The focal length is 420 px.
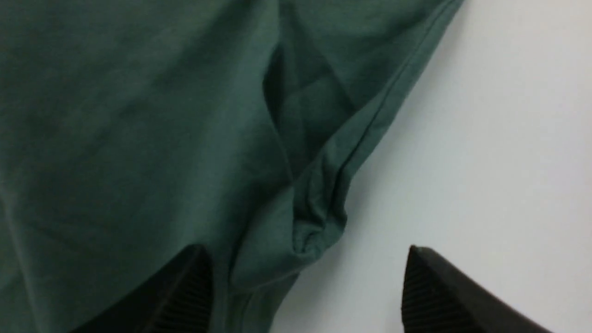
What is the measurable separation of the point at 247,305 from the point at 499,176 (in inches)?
4.06

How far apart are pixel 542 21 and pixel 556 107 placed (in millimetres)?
28

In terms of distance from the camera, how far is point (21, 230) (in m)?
0.16

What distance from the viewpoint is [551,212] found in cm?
14.9

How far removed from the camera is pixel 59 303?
16.4 cm

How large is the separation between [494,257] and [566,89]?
0.06 meters

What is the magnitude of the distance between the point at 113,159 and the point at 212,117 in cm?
4.1

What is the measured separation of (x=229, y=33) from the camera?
0.15m

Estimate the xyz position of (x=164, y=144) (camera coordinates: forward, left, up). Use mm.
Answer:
(157, 50, 10)

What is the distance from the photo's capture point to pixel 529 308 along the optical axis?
158 millimetres

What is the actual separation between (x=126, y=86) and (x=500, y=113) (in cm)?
13.1

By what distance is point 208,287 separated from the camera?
0.389ft

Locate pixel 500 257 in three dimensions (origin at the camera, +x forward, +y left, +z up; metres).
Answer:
(0.154, -0.074, -0.031)

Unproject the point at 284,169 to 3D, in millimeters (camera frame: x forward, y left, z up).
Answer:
(150, 5, 1)

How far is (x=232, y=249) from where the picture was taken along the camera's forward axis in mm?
152

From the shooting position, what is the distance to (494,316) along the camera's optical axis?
8.0 cm

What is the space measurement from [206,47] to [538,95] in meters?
0.11

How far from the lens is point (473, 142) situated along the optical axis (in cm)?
14.4
